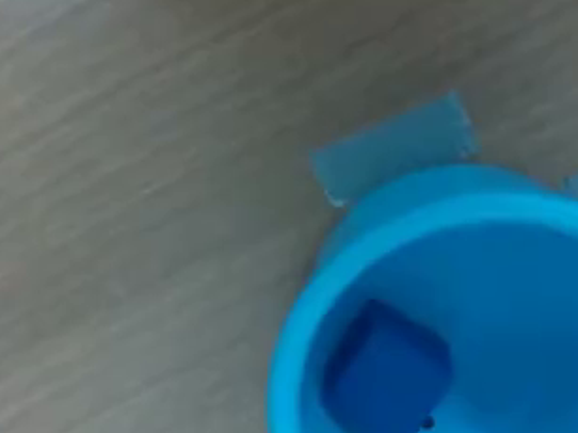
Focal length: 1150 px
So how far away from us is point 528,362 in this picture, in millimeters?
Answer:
327mm
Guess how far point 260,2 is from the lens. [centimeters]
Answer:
31.2cm
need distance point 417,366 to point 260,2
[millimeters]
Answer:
106mm
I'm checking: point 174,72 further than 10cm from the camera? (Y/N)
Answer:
Y
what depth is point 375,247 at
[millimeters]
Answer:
254mm
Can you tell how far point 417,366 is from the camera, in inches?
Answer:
11.9in
